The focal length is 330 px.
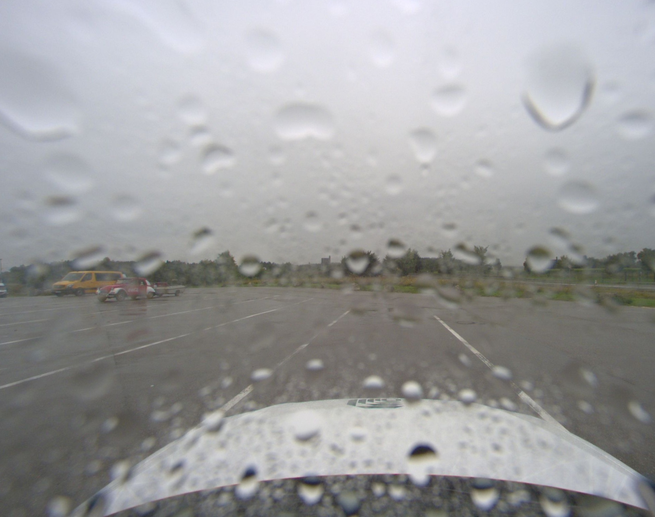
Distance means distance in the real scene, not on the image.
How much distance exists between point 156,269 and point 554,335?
295 ft

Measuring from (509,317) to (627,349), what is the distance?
5.04 metres

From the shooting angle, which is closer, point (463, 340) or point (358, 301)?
point (463, 340)

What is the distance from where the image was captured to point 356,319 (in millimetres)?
11490

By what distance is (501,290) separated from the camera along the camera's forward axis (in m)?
20.7

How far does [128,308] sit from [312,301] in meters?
12.2

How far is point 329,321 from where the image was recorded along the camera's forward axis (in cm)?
1133

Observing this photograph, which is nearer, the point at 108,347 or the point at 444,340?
the point at 444,340

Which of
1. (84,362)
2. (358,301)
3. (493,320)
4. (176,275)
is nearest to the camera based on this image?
(84,362)

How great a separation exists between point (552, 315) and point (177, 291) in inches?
1019

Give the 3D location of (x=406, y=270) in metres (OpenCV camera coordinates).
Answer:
(15.22, 2.21, 61.57)

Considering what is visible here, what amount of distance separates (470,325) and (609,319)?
4.33 m

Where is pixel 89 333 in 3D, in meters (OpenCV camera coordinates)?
(-6.47, 2.06, 10.03)

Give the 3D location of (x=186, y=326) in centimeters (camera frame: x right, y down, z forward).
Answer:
(-429, 211, 1090)

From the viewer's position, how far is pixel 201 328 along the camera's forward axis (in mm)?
10268

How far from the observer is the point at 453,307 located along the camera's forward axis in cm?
1498

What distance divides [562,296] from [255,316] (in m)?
15.7

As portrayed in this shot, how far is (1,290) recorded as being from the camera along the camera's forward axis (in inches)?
2454

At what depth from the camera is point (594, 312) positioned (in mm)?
10522

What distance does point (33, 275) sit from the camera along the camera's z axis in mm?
86116

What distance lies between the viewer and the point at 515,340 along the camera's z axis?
702 cm

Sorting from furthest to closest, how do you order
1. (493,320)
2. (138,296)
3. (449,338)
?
(138,296) > (493,320) > (449,338)

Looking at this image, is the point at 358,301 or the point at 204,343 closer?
the point at 204,343
